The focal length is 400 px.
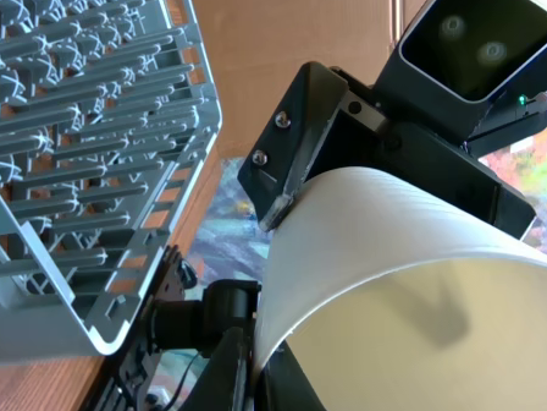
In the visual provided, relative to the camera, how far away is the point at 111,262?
0.40 metres

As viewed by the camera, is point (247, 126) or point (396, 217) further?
point (247, 126)

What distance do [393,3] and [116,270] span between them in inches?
28.02

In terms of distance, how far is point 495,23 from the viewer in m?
0.15

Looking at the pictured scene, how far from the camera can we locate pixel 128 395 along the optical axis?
1.449 ft

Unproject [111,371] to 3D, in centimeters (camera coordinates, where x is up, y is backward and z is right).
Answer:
(-18.4, -42.9, -18.0)

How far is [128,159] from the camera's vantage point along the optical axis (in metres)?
0.53

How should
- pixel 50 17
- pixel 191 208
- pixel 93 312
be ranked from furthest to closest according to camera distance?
pixel 191 208
pixel 50 17
pixel 93 312

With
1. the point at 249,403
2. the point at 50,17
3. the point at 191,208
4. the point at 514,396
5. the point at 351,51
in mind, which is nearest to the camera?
the point at 249,403

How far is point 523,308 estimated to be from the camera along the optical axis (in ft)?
0.36

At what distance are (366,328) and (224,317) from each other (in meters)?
0.35

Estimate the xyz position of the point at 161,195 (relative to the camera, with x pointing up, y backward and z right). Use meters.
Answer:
(0.014, -0.518, -0.148)

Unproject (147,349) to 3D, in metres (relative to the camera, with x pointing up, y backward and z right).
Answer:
(-0.177, -0.481, -0.156)

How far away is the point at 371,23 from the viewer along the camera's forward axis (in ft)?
2.60

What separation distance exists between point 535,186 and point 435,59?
977mm

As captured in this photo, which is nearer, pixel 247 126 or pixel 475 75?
pixel 475 75

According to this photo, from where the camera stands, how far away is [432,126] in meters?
0.18

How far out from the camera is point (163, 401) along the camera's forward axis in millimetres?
497

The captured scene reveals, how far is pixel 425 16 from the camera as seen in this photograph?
157 millimetres

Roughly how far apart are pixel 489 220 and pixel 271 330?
0.410 ft

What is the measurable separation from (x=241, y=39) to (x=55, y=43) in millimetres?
497

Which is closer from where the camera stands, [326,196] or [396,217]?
[396,217]

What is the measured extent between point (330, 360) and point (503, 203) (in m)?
0.10
